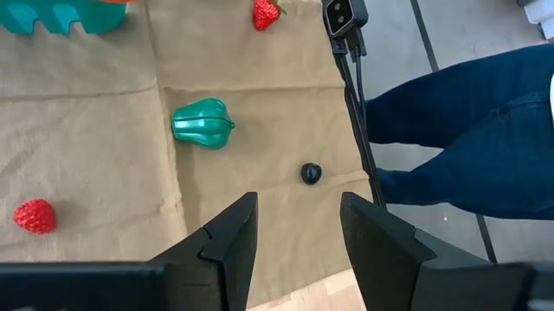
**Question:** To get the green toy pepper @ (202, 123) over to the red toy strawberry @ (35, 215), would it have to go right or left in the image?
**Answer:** left

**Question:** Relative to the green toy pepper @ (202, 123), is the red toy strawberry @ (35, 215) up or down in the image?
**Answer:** down

